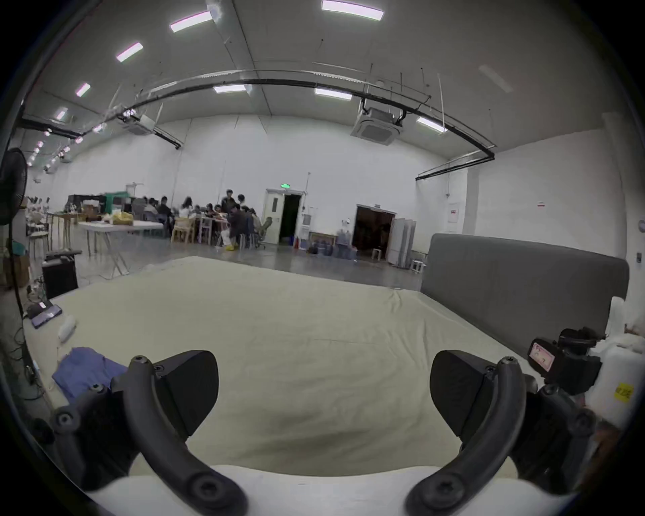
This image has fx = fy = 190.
The distance between the lens and the spot at column 351, row 250 is 658 cm.
The spot at column 392, row 236 is at a depth of 728 cm.
The nearer to the camera, of the spot at column 474, row 156 and the spot at column 279, row 265, is the spot at column 279, row 265.
In this image, the depth of the spot at column 289, row 173 is roughly 676 cm.
Relative to the camera, the spot at column 456, row 199 sits at a depth of 668 cm.
As the crow flies, the spot at column 279, row 265 to the spot at column 392, row 236 is 502 cm.
The photo places the spot at column 397, row 244 at a depth of 681 cm.
